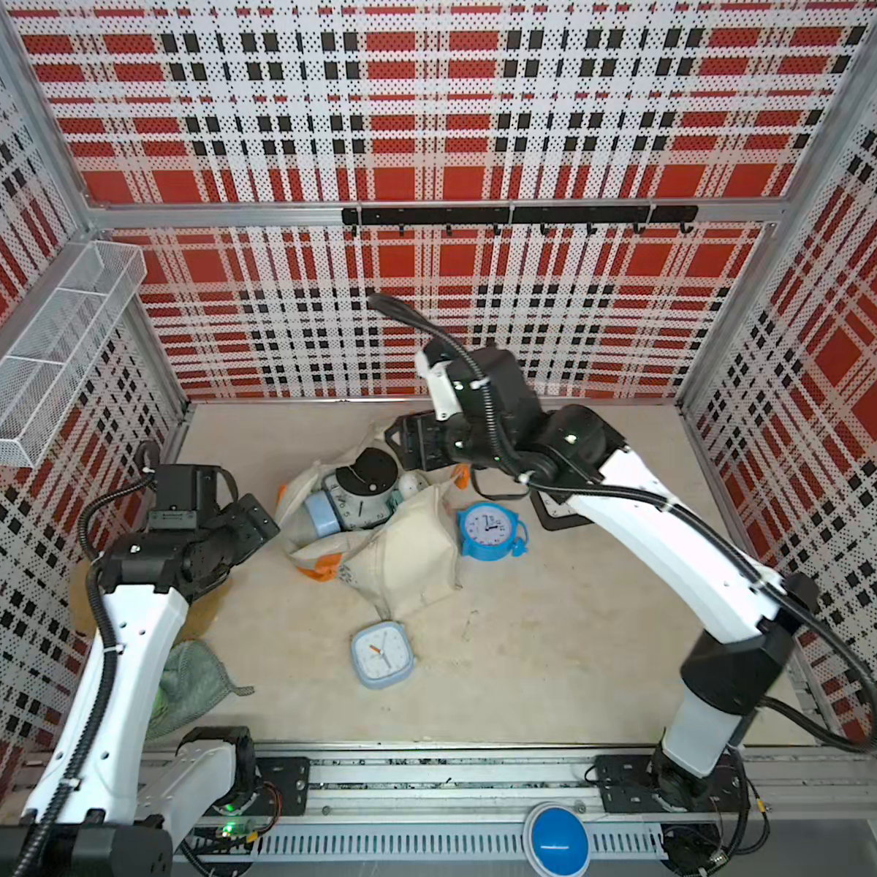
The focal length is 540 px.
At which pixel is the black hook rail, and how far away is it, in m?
(543, 215), 0.886 m
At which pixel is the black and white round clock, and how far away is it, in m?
(369, 476), 0.923 m
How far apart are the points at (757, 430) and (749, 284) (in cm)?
27.6
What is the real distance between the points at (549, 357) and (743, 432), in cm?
41.7
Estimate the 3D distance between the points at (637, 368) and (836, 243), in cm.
42.6
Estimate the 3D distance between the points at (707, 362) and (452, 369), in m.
0.869
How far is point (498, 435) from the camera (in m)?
0.494
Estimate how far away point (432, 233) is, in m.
0.964
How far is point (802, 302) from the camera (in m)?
0.909
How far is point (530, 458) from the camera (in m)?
0.481
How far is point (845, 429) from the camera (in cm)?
82.3
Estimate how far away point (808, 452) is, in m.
0.896
